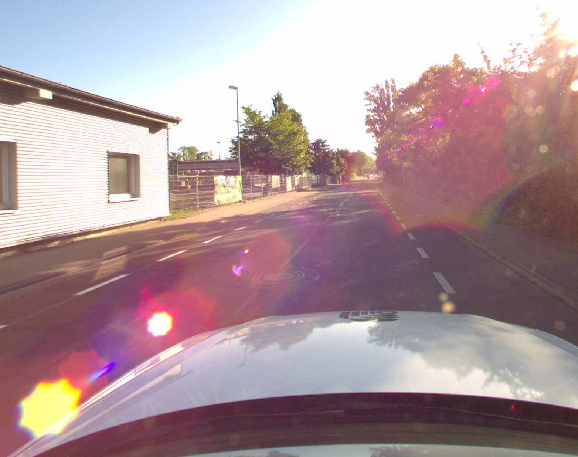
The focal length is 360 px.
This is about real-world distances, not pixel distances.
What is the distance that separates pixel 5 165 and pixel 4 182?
1.18 ft

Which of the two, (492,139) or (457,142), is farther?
(457,142)

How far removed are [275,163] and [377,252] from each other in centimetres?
2317

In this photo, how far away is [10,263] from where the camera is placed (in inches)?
335

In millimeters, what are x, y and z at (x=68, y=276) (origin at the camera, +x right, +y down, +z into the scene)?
(-3603, 727, 7233)

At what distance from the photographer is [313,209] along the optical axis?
16.5m

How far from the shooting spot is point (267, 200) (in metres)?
24.3

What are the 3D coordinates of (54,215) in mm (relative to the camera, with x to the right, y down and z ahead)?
(-5397, -430, 9994)

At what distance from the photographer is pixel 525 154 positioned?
8496 mm

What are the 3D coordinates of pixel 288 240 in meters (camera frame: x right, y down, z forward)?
(0.08, 0.26, 8.62)

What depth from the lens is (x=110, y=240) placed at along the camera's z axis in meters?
10.6

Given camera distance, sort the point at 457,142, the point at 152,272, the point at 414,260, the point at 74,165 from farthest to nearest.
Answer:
the point at 457,142
the point at 74,165
the point at 152,272
the point at 414,260

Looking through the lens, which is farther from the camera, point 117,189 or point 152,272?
point 117,189

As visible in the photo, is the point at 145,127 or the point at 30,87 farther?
the point at 145,127

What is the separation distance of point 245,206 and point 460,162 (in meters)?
11.2

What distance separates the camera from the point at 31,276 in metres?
7.31

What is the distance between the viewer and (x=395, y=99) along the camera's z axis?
21.9m

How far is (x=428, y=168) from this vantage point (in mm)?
22680

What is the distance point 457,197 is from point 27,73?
1540 cm

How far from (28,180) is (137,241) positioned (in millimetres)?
2581

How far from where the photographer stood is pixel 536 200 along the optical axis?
7.92 m

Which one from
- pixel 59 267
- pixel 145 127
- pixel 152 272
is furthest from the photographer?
pixel 145 127

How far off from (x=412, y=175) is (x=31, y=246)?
29.3 meters
